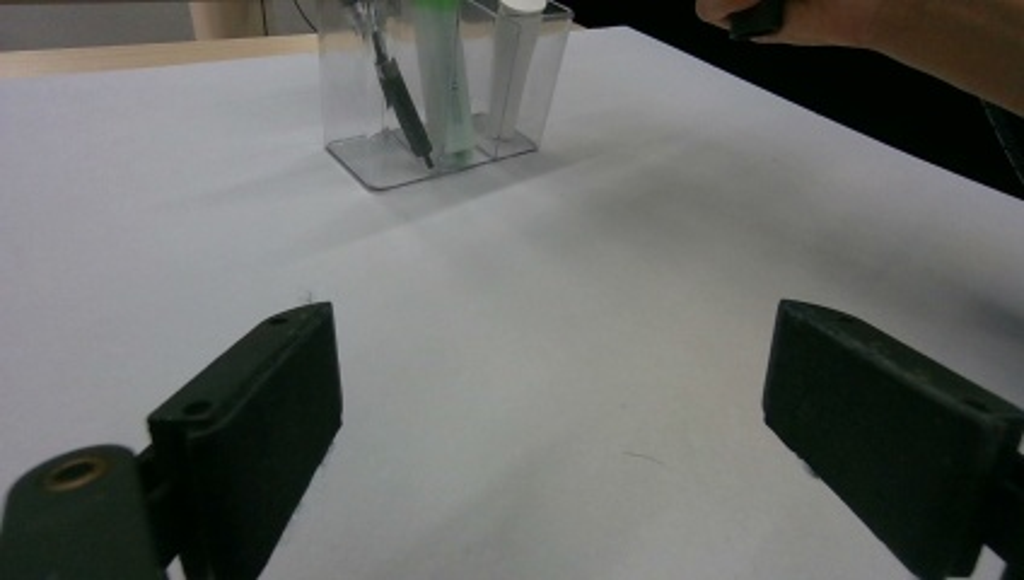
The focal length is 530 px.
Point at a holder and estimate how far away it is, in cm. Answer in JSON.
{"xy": [438, 66], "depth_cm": 25.3}
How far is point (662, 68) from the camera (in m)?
0.537
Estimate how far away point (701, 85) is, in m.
0.515
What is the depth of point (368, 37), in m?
0.233
